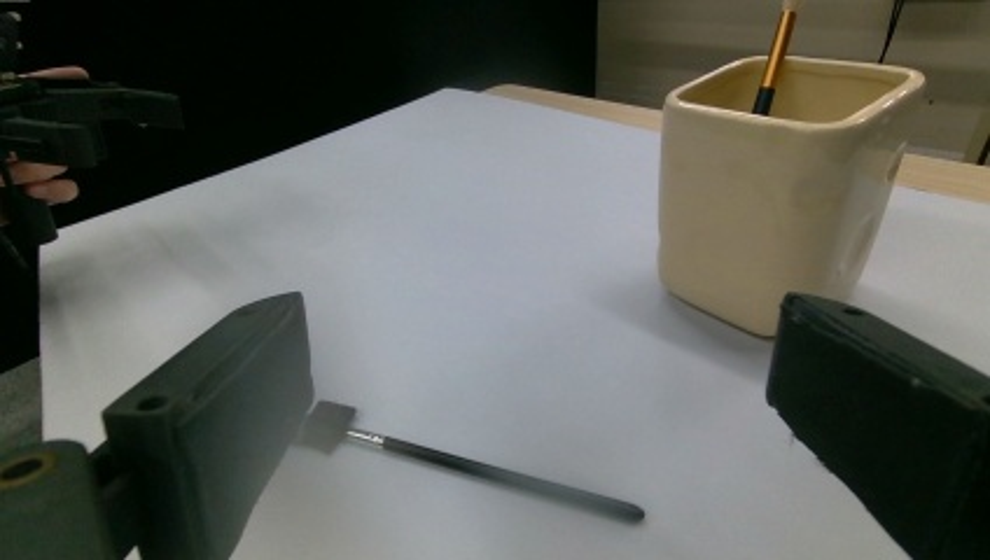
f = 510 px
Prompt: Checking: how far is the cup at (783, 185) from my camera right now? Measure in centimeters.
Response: 19.6 centimeters

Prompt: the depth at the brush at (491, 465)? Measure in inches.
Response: 8.5 inches

